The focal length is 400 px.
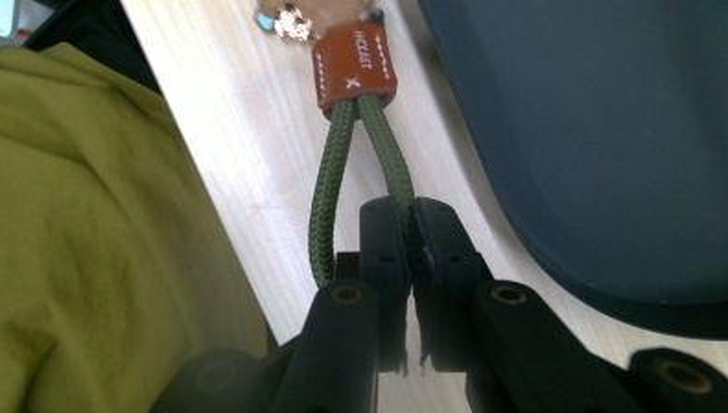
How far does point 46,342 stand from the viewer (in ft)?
0.806

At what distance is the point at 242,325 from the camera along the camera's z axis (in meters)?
0.265

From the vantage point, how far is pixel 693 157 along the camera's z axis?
155mm

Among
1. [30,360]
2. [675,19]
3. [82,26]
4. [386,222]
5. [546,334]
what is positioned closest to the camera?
[546,334]

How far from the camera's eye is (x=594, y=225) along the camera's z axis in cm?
16.8

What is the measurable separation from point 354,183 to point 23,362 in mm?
229

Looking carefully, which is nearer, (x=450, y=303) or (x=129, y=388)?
(x=450, y=303)

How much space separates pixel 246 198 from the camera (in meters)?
0.201

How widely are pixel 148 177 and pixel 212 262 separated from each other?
0.067 metres

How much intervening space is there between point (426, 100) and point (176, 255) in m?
0.179

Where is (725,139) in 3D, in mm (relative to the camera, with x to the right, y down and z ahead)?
(140, -26, 152)

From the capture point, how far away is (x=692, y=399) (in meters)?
0.050

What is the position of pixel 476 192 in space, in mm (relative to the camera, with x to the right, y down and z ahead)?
(50, -6, 178)

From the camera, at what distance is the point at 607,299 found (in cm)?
15.9

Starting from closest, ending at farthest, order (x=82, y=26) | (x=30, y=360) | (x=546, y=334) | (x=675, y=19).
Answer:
(x=546, y=334) → (x=675, y=19) → (x=30, y=360) → (x=82, y=26)

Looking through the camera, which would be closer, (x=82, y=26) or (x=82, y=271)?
(x=82, y=271)

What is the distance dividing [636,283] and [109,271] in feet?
0.933

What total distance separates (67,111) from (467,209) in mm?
254

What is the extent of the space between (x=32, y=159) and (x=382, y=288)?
27.4cm

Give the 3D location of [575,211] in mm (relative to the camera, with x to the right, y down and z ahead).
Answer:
(90, 2, 169)

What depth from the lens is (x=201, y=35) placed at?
0.192 m

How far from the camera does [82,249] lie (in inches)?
9.58

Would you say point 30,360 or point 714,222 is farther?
point 30,360
